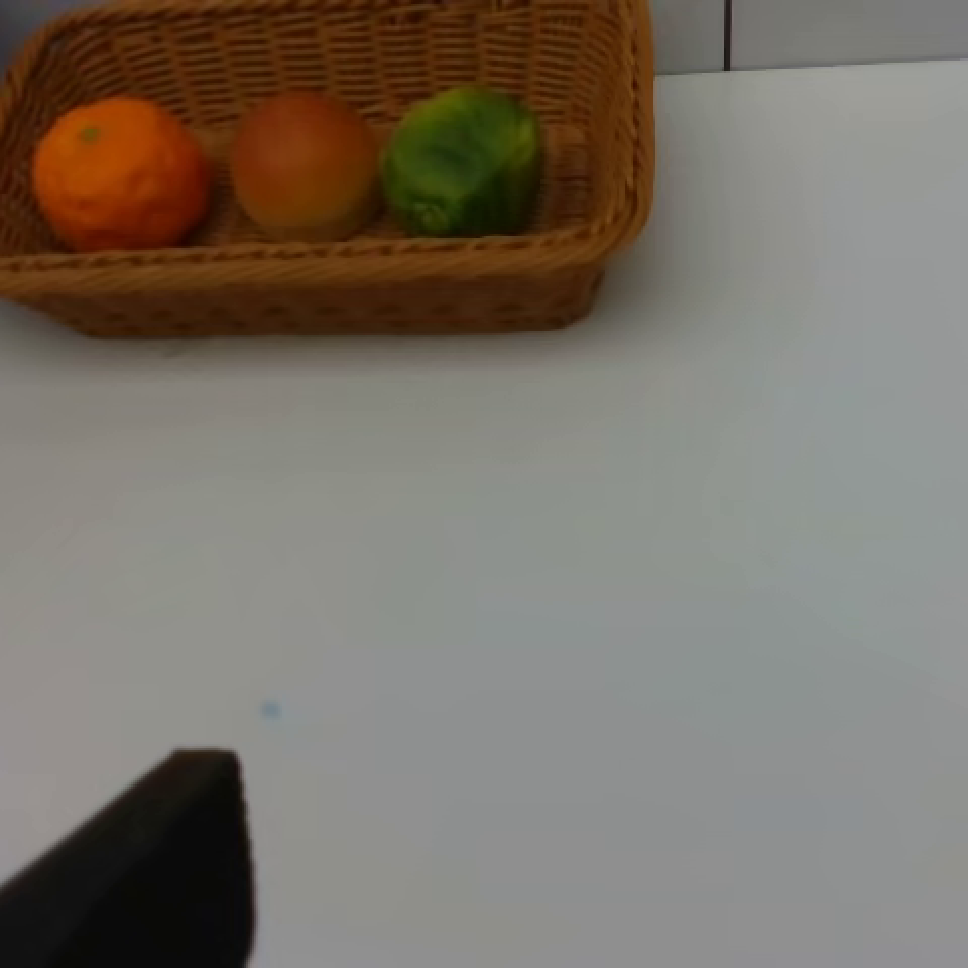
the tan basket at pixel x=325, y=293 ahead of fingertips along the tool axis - 15 inches
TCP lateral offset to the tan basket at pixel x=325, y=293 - 4 inches to the left
